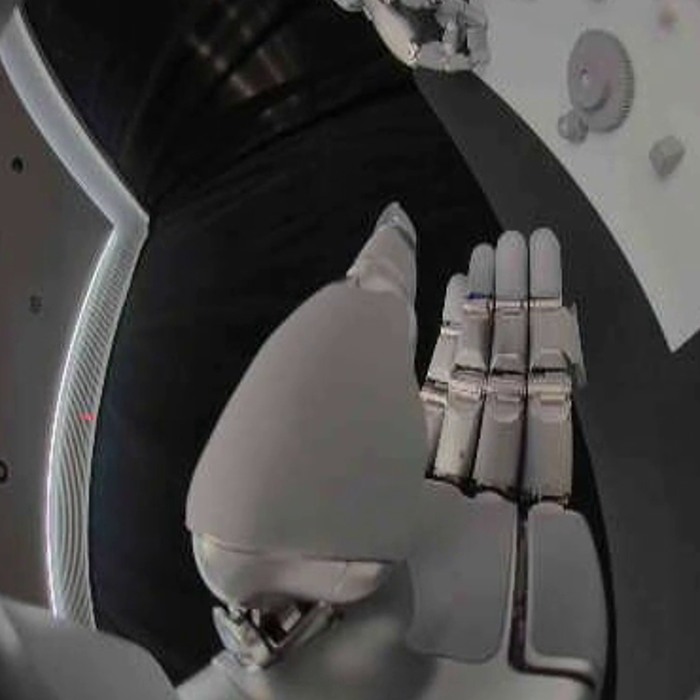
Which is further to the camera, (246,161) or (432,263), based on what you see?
(246,161)

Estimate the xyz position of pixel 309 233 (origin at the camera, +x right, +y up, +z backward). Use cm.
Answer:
(-15.8, 34.7, -92.2)

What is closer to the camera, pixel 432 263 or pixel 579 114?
pixel 579 114

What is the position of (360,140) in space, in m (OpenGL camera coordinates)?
(0.032, 0.809, -1.082)

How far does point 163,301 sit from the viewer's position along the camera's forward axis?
1.044 meters

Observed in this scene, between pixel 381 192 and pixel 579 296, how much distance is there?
33.35 inches

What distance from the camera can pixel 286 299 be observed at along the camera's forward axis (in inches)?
32.89

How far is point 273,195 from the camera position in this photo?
1091 millimetres

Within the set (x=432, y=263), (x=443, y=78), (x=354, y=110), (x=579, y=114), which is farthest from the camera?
(x=354, y=110)

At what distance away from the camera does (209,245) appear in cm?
109.5

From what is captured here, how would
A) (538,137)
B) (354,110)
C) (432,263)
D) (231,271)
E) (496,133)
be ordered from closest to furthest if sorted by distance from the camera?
1. (538,137)
2. (496,133)
3. (432,263)
4. (231,271)
5. (354,110)

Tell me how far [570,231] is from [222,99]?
1.779m

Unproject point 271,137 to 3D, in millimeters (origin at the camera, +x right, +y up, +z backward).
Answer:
(-506, 1016, -1316)

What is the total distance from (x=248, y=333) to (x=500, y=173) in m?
0.788

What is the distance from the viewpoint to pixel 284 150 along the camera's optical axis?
1236 millimetres

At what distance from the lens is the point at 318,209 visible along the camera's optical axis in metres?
0.959

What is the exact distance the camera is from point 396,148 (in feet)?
3.246

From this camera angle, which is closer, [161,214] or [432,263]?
[432,263]

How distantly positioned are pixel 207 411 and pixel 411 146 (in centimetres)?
116.3

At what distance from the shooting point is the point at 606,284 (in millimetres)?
149

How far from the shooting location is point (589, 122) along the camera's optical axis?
98 millimetres

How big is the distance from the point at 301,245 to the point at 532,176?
0.806 m

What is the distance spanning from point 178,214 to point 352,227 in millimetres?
1222
